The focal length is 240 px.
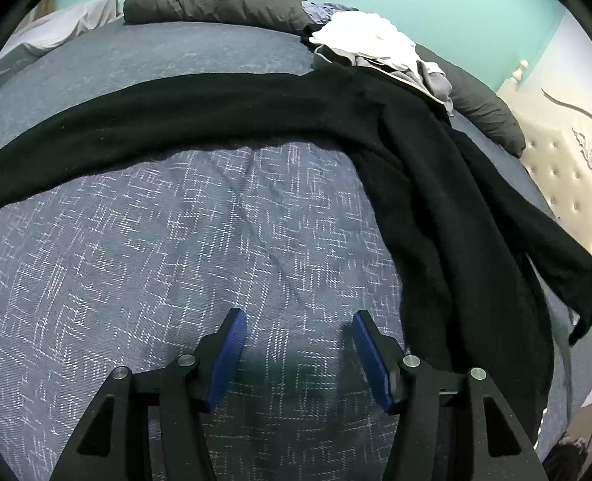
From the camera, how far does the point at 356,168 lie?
210mm

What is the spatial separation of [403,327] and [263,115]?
0.198m

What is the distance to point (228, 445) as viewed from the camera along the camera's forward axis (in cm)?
7.6

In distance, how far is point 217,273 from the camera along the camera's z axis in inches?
4.93

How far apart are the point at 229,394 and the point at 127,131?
7.43 inches

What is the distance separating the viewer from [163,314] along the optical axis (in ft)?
0.335

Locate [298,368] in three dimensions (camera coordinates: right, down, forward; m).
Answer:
(0.001, 0.065, 0.111)

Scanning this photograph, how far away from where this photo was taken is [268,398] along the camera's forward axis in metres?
0.097

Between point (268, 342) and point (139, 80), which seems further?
point (139, 80)

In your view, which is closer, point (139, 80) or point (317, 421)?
point (317, 421)

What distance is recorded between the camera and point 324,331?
12.7cm

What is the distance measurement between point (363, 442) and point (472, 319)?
11.2cm

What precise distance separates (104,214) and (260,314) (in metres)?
0.114

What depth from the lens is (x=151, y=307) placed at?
10.1 centimetres

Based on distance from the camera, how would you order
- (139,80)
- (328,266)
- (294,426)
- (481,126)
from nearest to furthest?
(294,426) < (328,266) < (139,80) < (481,126)

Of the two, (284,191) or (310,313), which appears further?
(284,191)

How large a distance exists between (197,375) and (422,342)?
0.139 metres

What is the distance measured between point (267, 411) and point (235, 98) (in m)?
0.231

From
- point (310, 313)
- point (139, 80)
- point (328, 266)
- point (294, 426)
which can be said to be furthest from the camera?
point (139, 80)

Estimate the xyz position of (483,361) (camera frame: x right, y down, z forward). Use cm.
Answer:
(13.1, 8.3, 11.3)

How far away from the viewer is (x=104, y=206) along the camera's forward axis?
0.114m

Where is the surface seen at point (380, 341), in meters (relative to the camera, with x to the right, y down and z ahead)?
(0.035, 0.041, 0.089)

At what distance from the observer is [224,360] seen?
0.079 meters
